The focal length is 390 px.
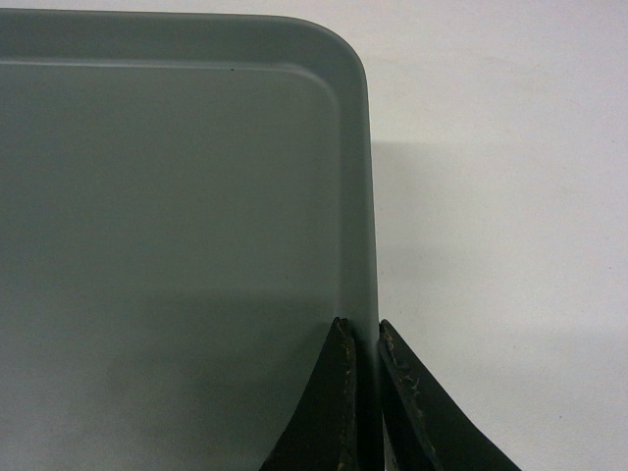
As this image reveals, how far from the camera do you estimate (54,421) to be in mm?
92

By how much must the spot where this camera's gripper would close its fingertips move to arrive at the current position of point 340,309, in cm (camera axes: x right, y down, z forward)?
(-0.3, -0.4, 0.7)

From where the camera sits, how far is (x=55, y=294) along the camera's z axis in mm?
107

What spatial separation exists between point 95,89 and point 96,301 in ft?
0.293

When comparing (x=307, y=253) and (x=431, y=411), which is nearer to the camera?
(x=431, y=411)

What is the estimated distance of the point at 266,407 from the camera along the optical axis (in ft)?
0.317

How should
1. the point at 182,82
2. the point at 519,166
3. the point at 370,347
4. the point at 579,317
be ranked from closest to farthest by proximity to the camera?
the point at 370,347 → the point at 182,82 → the point at 579,317 → the point at 519,166

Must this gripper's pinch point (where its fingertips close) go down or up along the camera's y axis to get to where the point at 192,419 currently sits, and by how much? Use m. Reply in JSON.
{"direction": "down", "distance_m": 0.020}

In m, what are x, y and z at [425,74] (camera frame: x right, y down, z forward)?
(0.072, -0.115, 0.268)

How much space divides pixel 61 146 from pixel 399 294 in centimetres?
14.7

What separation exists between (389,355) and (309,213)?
56 mm

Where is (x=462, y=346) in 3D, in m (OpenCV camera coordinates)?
(0.061, 0.046, 0.169)

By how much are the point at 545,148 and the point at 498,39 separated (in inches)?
4.26

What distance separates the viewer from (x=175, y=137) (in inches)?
5.47

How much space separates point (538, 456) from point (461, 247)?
3.67 inches

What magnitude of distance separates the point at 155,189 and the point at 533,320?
16.6cm

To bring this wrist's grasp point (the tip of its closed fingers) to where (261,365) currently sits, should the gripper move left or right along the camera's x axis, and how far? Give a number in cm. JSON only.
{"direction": "left", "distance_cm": 2.4}

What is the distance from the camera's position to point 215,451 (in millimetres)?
92

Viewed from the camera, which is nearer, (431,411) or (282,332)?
(431,411)

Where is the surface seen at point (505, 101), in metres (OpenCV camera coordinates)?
(0.121, -0.091, 0.254)

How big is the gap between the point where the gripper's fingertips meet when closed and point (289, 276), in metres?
0.025

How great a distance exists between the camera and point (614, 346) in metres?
0.170

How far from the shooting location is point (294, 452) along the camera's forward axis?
60mm

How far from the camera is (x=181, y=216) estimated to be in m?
0.122

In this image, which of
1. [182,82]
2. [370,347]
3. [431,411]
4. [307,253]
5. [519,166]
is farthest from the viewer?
[519,166]

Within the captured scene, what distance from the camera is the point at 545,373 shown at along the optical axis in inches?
6.45

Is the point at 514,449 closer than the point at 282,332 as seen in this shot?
No
